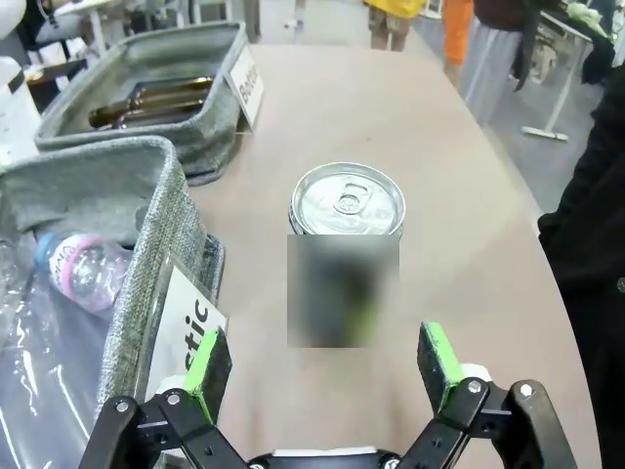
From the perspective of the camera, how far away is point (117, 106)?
1.218 feet

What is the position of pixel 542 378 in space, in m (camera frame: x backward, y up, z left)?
(-0.233, -0.111, -0.187)

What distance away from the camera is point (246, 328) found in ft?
0.848

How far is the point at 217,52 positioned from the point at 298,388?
1.632 ft

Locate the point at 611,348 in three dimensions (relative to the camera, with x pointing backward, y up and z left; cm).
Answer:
(-23.2, -9.7, -27.4)

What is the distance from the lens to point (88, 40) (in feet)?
5.584

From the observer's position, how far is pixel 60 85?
4.680 feet

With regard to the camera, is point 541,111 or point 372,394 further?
point 541,111

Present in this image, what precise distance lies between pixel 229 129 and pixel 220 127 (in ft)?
0.067

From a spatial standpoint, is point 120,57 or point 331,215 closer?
point 331,215

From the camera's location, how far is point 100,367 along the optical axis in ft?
0.721

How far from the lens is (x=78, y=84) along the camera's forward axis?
1.193ft

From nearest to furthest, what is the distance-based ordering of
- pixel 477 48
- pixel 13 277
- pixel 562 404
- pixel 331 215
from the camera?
pixel 331 215 → pixel 562 404 → pixel 13 277 → pixel 477 48

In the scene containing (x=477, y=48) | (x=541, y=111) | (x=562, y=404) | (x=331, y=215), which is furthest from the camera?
(x=541, y=111)

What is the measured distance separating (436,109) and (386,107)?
0.078 meters

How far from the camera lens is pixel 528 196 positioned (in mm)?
1731

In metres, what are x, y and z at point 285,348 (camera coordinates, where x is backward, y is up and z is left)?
(-0.250, -0.077, 0.020)

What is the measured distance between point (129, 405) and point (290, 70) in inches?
21.82

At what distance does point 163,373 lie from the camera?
0.556ft

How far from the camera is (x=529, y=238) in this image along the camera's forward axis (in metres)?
0.327

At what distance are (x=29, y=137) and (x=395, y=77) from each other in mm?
681

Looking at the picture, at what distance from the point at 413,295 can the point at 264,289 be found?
0.122m

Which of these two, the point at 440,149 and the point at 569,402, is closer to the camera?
the point at 569,402
